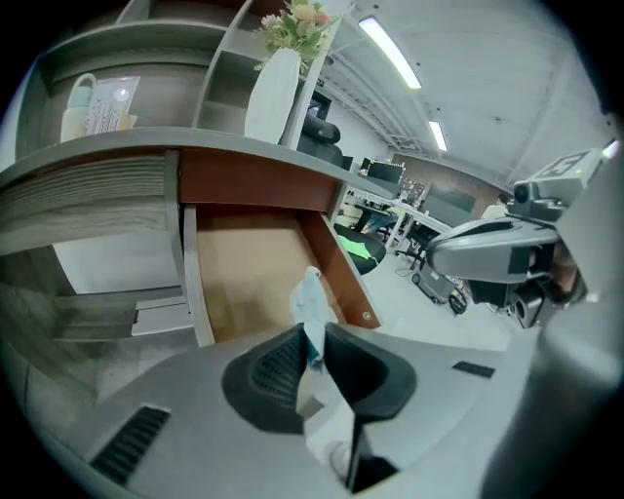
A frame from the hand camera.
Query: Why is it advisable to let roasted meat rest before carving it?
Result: Resting allows the meat to retain more of its juices when it is carved.
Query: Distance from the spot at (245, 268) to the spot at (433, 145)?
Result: It's about 16.5 feet.
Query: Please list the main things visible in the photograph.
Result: Gripper, open drawer, shelves, flowers, vase, bottle, office chair, desks, ceiling lights
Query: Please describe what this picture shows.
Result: The picture shows a wide-angle view of a robotic gripper holding a pale item before an open wooden drawer, with shelves on the left and an office-like workspace in the background.
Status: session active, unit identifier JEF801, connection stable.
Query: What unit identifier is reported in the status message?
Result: JEF801
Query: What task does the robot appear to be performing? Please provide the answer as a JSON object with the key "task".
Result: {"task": "handling a light-coloured item in front of an open drawer"}
